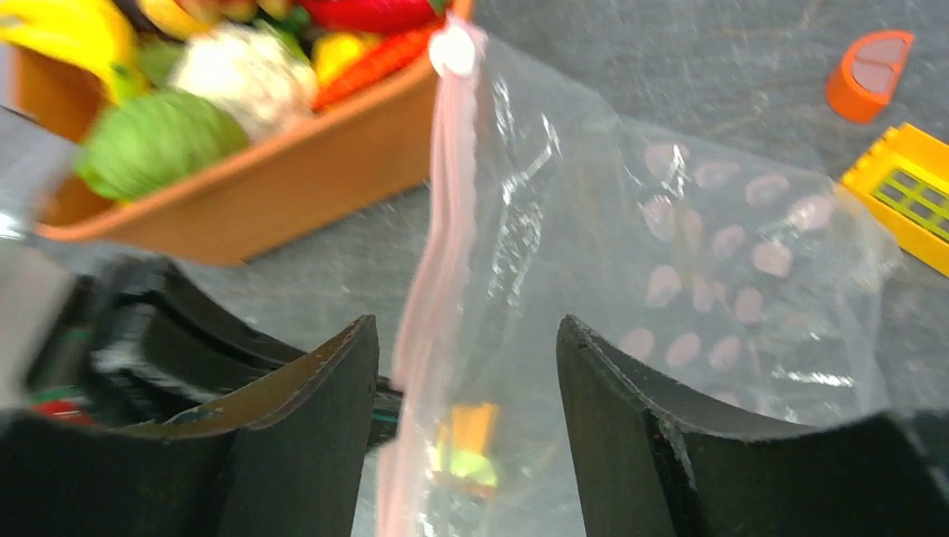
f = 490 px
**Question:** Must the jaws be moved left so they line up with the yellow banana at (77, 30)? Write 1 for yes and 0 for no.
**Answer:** 1

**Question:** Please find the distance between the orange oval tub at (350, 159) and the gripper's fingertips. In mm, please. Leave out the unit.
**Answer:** 255

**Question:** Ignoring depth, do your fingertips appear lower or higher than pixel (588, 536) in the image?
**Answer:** higher

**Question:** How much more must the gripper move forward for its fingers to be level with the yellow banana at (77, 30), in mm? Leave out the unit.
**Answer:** 311

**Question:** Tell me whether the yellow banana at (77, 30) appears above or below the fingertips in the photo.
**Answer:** above

